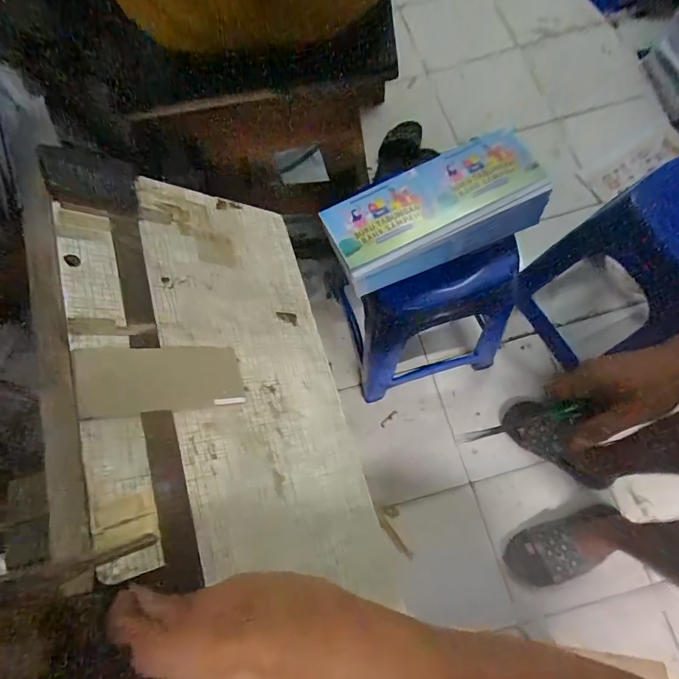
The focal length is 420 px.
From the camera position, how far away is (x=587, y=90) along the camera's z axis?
1.337m

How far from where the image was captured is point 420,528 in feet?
3.245

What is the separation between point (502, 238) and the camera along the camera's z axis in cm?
64.7

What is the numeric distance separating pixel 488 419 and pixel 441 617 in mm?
458

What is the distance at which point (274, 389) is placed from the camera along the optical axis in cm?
33.0

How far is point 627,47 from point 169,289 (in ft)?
5.432

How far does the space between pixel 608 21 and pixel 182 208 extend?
5.028 ft

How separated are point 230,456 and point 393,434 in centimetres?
79.5

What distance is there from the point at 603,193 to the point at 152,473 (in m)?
1.381

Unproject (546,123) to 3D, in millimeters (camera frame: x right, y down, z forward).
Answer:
(629, -657, 1282)

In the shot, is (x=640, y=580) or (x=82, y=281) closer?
(x=82, y=281)

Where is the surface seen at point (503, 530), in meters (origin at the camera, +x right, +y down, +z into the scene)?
(0.375, 0.435, 0.962)

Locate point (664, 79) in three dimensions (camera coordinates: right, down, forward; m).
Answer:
(0.926, -0.742, 1.202)

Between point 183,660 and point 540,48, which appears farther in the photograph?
point 540,48

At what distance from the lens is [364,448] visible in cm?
101.7

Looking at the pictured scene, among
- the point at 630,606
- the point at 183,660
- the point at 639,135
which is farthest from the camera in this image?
the point at 639,135

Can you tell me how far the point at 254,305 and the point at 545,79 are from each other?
1411mm

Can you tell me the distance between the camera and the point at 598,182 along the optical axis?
1.198 metres

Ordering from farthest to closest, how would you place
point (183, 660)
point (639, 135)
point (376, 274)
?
1. point (639, 135)
2. point (376, 274)
3. point (183, 660)

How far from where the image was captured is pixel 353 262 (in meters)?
0.566

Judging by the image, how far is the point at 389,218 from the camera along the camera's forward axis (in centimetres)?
58.4

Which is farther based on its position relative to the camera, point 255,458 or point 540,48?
point 540,48

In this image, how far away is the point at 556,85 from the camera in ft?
4.306
